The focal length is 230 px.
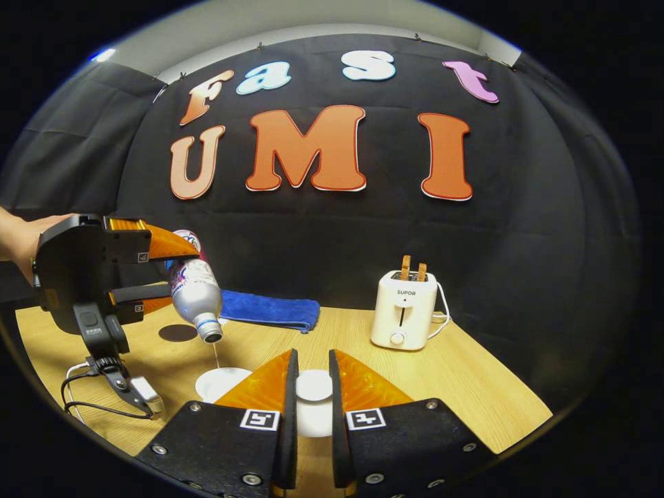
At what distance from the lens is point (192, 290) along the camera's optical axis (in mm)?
203

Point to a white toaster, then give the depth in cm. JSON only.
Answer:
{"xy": [403, 311], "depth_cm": 39.6}

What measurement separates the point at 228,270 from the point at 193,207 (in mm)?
305

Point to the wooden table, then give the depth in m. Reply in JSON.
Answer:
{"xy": [460, 377], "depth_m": 0.279}

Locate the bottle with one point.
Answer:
(197,294)

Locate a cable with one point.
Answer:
(87,404)

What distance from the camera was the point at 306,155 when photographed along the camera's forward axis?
0.59 m

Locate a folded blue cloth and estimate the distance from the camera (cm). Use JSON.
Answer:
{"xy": [271, 310], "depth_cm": 58.5}

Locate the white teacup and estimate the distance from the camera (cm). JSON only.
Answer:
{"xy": [218, 382], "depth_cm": 19.2}

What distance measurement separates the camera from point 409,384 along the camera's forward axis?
0.927 feet

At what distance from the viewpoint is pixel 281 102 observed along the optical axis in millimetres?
570

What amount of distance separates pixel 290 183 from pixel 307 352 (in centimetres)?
51.3

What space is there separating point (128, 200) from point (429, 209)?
50.60 inches

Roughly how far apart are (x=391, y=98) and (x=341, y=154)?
11.04 inches

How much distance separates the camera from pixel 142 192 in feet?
2.33

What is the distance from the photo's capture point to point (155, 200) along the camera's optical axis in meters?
0.71

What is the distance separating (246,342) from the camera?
0.41m

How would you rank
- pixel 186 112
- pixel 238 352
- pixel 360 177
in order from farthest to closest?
1. pixel 186 112
2. pixel 360 177
3. pixel 238 352

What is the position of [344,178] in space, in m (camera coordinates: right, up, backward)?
(0.037, 0.222, -0.583)

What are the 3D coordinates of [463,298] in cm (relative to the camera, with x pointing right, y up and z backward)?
(40.3, -16.5, -57.0)

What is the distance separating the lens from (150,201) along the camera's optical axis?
71.4 centimetres

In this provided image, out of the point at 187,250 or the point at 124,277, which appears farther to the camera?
the point at 124,277

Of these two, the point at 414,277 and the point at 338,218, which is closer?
the point at 414,277
